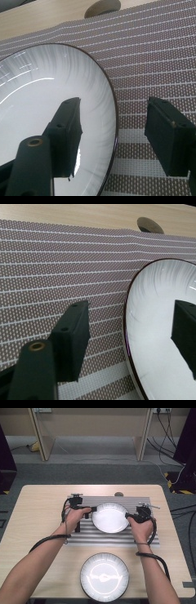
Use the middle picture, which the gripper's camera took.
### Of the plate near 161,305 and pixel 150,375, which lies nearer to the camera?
Pixel 150,375

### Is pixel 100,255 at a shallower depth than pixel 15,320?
Nope

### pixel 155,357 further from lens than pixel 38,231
Nope

